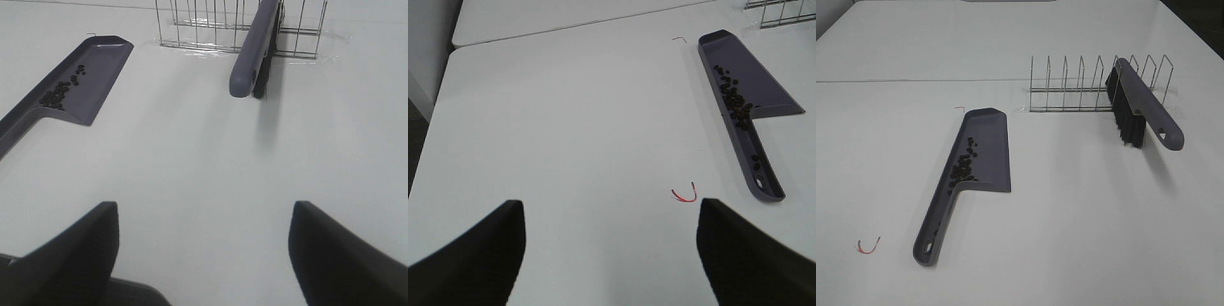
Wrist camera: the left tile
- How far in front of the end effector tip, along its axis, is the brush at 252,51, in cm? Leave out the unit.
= 28.9
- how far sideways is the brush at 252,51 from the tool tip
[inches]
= right: 2.5
